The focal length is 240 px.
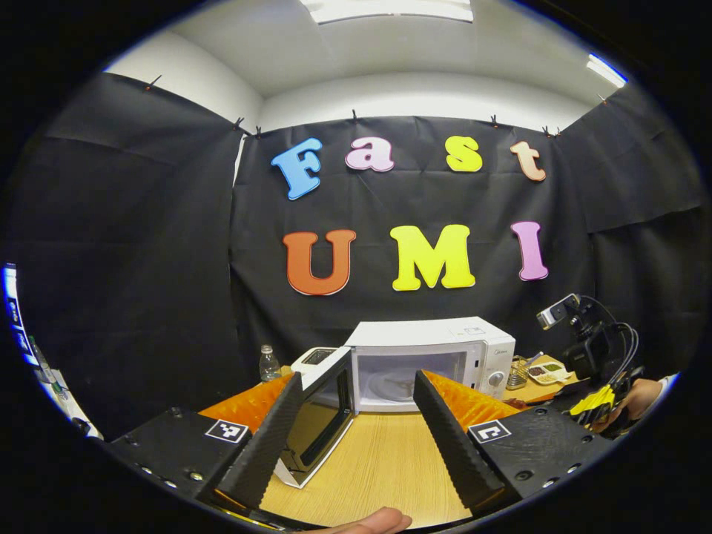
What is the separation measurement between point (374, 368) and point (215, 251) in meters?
0.78

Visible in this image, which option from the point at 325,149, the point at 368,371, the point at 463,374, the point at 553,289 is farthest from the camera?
the point at 325,149

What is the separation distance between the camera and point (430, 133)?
3.051 feet

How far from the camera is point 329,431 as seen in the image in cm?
35.9

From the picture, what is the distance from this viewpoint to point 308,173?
97.4 centimetres

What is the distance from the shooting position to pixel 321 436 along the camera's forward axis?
0.33 meters

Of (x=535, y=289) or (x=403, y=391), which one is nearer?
(x=403, y=391)

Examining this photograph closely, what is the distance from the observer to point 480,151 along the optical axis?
2.938 feet

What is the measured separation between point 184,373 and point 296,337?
0.51m

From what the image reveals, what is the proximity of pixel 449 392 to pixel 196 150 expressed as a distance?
45.39 inches

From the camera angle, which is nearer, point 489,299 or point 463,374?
point 463,374

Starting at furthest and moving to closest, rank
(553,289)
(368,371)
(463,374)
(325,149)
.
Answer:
(325,149) → (553,289) → (368,371) → (463,374)

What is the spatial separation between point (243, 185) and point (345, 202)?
19.37 inches

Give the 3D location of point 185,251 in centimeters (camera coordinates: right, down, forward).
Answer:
(-64.4, -7.0, 72.3)

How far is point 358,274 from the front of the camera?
908mm

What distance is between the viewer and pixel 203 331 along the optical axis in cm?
75.7

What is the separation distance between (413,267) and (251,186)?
82.2cm

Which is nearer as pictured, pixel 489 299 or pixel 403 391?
pixel 403 391

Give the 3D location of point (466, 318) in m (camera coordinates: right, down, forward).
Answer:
(0.346, 0.183, 0.669)

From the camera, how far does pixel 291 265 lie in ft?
3.05

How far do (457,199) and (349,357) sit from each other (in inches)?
32.09

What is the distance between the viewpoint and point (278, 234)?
950 millimetres

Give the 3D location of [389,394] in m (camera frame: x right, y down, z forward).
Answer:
(0.084, 0.369, 0.522)
